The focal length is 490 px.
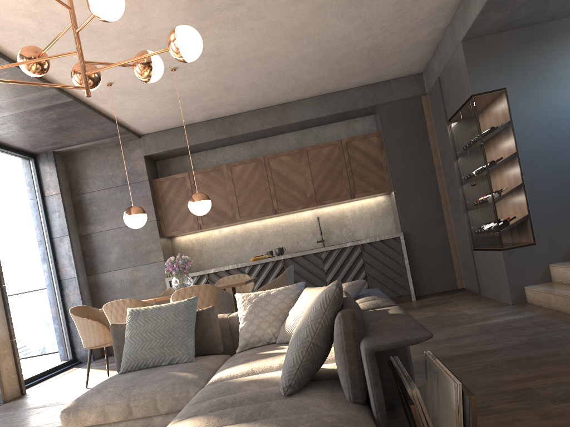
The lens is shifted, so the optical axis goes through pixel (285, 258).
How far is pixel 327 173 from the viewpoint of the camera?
23.0 ft

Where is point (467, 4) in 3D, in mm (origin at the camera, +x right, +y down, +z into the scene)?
(1732, -2407, 4656)

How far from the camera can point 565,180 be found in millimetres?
4965

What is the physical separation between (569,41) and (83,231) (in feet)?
21.3

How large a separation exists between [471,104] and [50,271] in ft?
18.8

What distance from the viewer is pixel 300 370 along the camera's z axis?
1.98 meters

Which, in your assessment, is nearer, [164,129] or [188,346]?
[188,346]

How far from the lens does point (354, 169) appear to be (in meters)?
6.99

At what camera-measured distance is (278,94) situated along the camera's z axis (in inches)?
256

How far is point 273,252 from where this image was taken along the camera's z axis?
24.5ft

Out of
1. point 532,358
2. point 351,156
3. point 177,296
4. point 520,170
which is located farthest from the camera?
point 351,156

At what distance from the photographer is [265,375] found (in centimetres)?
245

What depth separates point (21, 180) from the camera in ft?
21.5

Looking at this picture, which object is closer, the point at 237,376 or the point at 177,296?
the point at 237,376

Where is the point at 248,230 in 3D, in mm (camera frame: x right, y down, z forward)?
(-556, -428, 7490)

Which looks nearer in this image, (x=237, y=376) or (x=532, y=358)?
(x=237, y=376)

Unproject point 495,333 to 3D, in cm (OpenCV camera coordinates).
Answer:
(170, 60, 397)

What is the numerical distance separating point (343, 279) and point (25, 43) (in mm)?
4546

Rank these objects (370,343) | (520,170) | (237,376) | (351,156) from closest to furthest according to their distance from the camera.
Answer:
(370,343) → (237,376) → (520,170) → (351,156)

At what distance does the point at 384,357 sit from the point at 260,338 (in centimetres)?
95

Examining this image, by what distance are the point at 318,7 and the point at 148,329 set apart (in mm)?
3169

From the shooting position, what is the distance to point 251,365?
276 centimetres

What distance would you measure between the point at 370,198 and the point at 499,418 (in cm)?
530
